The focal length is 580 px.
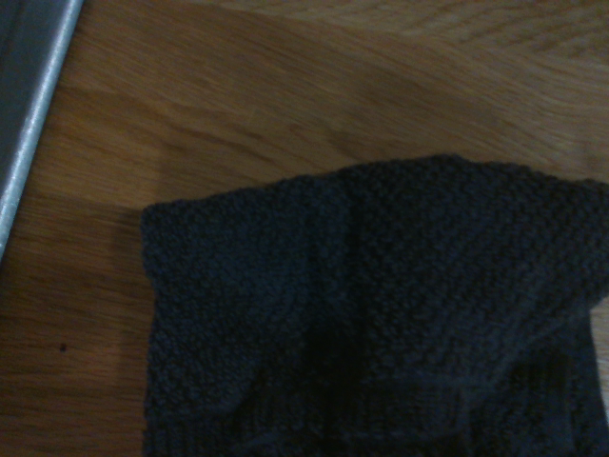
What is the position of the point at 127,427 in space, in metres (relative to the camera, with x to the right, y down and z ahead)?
(-0.071, 0.081, 0.231)

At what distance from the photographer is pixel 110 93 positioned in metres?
0.263

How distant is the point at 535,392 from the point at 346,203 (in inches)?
3.81

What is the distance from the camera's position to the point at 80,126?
0.854 feet

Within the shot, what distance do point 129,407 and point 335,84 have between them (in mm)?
162

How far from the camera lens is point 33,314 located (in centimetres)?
24.2

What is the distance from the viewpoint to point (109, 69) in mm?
266

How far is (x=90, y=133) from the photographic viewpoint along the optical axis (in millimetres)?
259

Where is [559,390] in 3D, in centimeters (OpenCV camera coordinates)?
(9.2, 6.1, 21.1)

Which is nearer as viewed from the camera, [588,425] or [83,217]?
[588,425]

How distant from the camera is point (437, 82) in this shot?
25.8cm

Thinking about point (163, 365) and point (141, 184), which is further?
point (141, 184)

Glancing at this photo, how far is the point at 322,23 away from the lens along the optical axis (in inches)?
10.52

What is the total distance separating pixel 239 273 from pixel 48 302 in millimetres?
90

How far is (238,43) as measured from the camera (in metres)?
0.267

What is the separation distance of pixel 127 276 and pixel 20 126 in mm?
81

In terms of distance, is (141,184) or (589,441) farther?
(141,184)

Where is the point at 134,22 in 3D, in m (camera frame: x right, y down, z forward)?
(-0.080, -0.094, 0.271)

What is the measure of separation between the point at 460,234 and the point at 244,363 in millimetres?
89

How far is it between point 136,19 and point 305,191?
126 millimetres

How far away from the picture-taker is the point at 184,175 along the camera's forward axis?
253mm
